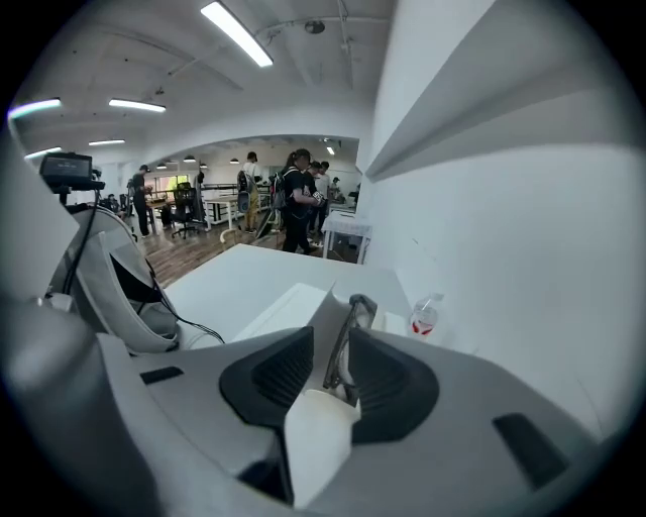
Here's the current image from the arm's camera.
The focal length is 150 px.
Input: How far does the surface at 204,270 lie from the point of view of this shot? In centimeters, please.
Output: 63.7 centimeters.
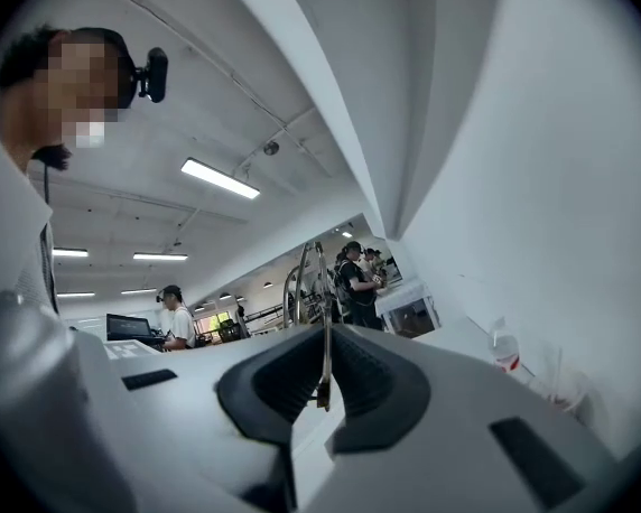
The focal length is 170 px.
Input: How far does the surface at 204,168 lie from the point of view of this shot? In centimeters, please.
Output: 156.8 centimeters.
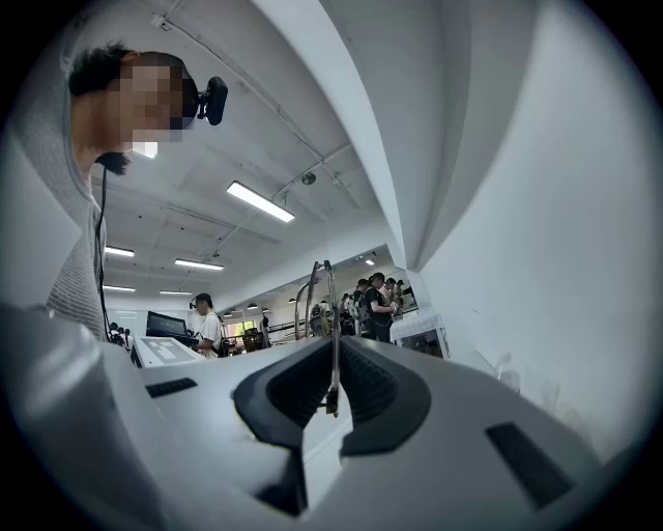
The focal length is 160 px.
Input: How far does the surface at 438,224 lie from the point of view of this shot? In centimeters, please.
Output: 65.8 centimeters.
